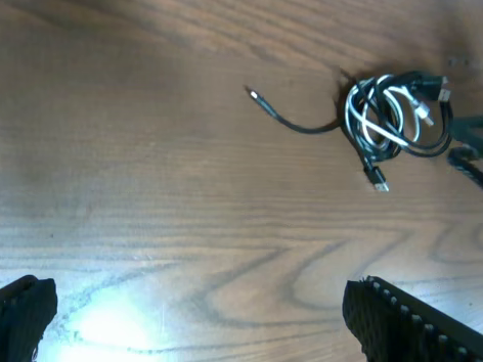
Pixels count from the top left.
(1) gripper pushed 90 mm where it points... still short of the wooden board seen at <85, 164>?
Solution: Yep.
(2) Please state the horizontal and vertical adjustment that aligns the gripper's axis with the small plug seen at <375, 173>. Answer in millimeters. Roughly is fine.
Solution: 188 right, 81 down
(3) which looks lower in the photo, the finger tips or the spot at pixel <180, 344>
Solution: The spot at pixel <180, 344>.
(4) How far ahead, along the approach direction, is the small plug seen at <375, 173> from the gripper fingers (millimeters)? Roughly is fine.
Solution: 257
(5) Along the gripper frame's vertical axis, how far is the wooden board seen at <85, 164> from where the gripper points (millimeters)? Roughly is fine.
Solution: 26 down
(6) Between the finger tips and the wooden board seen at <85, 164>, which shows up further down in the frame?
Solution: The finger tips.
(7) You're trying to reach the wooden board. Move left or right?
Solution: left
